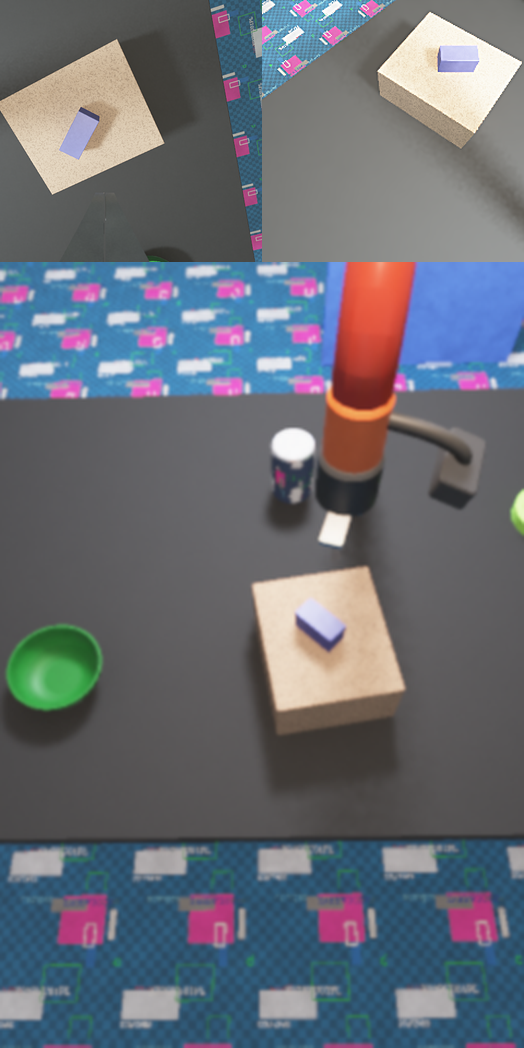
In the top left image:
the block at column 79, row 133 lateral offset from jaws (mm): 36 to the left
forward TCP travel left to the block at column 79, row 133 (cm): 19.1
